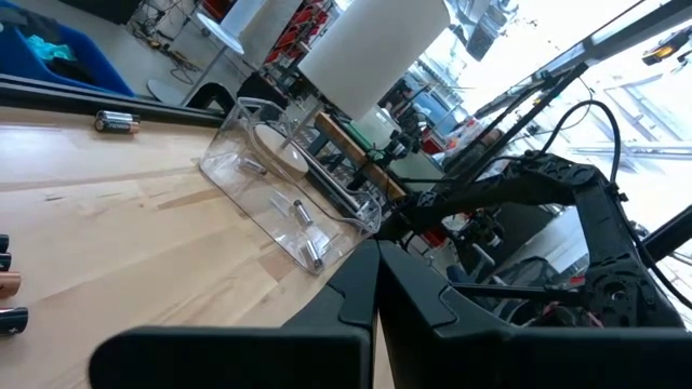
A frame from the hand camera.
Q: gripper to the black-and-silver battery @ (17,317) move?? left right up down fwd back
Tell me briefly.
A: Should be 7.6 in left, 2.9 in down and 2.4 in forward.
